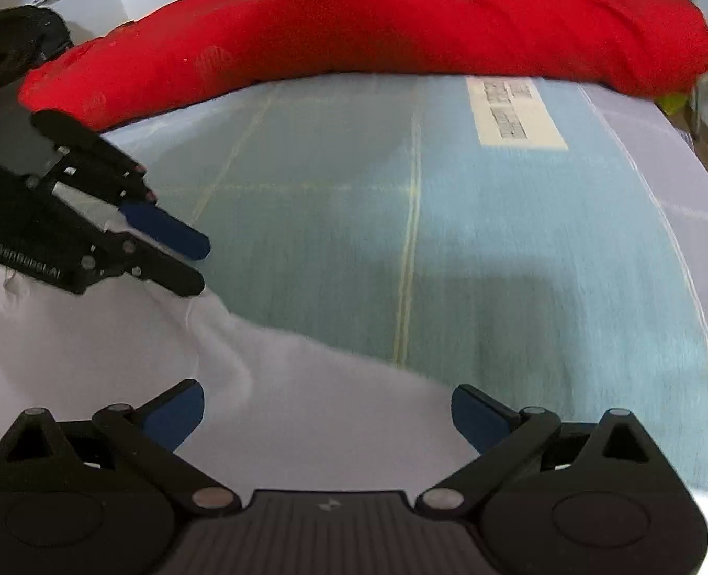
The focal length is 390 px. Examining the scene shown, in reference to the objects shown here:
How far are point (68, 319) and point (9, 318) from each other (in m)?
0.10

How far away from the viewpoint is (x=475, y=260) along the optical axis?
225mm

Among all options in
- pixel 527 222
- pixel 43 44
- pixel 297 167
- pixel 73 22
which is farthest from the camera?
pixel 73 22

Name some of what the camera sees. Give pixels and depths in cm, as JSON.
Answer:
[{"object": "white T-shirt", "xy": [290, 396], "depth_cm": 18.1}]

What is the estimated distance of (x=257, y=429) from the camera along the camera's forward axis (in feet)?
0.57

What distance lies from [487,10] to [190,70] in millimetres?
350

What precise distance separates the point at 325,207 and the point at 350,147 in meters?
0.08

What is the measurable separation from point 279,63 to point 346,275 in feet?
1.03

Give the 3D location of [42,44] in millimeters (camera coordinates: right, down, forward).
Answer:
(-1343, -1097, 1042)

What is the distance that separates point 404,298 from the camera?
21.5cm

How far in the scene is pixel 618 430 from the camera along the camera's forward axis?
76 millimetres

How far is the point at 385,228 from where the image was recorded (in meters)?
0.25

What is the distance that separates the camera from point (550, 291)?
205 mm

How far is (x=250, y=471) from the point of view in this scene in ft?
0.53

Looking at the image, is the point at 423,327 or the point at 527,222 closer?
the point at 423,327

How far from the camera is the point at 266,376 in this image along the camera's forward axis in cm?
18.8

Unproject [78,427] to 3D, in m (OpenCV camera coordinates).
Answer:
(-0.068, 0.035, 0.075)

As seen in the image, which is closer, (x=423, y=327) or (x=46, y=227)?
(x=46, y=227)
